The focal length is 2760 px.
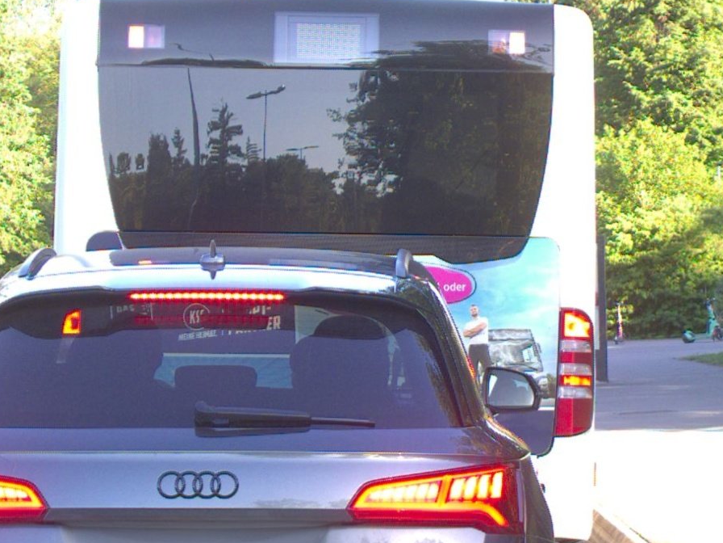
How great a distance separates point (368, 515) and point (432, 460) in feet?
0.74

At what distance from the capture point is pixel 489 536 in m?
7.00

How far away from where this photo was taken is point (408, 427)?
688 centimetres

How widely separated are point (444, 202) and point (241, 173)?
3.06 feet

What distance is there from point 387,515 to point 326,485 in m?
0.18

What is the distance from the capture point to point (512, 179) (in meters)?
12.6

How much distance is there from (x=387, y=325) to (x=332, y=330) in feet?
0.73

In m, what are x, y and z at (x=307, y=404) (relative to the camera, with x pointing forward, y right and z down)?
(7.45, -0.14, 0.36)

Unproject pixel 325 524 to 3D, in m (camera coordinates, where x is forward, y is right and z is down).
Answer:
(6.82, -0.09, 0.62)

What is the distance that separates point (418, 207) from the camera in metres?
12.6

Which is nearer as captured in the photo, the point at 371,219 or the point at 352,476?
the point at 352,476

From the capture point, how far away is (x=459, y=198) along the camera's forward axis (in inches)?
496

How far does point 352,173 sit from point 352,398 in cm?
570

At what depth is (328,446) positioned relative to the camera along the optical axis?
6.88 meters

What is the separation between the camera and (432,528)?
6898 mm

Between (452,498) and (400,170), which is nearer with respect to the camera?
(452,498)

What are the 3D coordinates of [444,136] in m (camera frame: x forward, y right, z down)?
(12.60, 0.38, -0.61)

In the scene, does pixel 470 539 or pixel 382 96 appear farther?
pixel 382 96

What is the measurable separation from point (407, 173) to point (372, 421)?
5.64m

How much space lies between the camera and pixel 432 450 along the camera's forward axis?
271 inches

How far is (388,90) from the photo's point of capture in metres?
12.6
